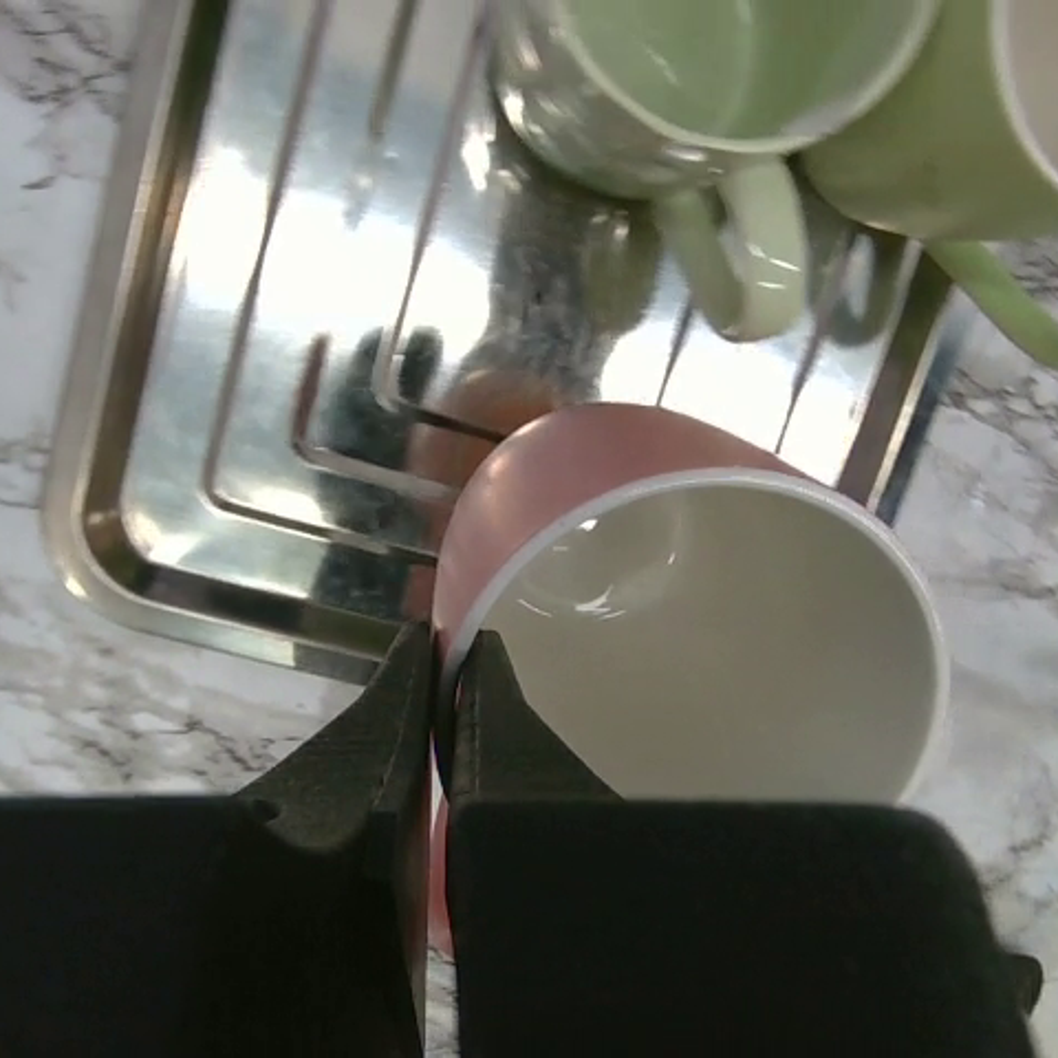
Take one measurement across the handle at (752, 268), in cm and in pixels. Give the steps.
Actual size ≈ 3.7 cm
Edge pixels: (716, 181), (779, 332)
Size in the image = sqrt((779 - 716)^2 + (332 - 181)^2) = 164 px
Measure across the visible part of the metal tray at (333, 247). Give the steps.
Actual size ≈ 26.4 cm
Edge pixels: (92, 272), (915, 447)
Size in the image = sqrt((915 - 92)^2 + (447 - 272)^2) = 841 px
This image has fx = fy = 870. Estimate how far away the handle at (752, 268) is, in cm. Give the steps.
Depth = focal length * actual size / size in the image = 870 * 3.7 / 164 = 19.6 cm
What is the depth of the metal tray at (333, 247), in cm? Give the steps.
Depth = focal length * actual size / size in the image = 870 * 26.4 / 841 = 27.3 cm
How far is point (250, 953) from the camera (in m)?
0.04
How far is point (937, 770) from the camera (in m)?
0.32
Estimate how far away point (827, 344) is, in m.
0.28
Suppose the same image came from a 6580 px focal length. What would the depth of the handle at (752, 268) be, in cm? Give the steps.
Depth = focal length * actual size / size in the image = 6580 * 3.7 / 164 = 148.5 cm
